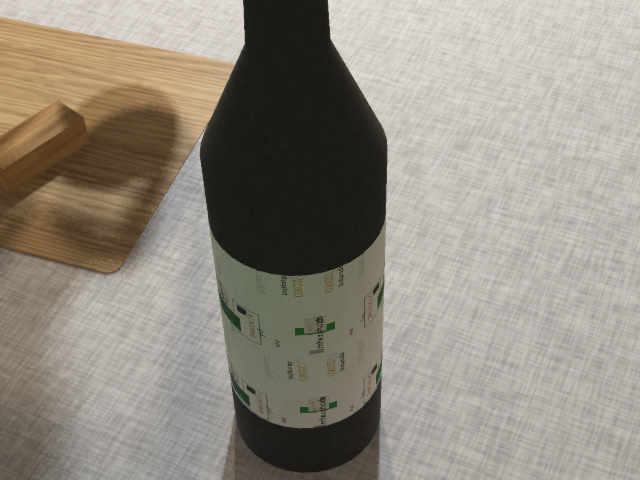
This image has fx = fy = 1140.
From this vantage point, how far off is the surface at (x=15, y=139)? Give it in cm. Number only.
71.2
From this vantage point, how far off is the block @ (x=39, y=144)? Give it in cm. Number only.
70.8
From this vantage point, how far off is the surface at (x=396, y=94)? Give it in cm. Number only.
76.8
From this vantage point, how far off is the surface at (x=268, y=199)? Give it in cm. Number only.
43.2
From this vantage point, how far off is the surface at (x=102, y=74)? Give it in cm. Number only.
78.8
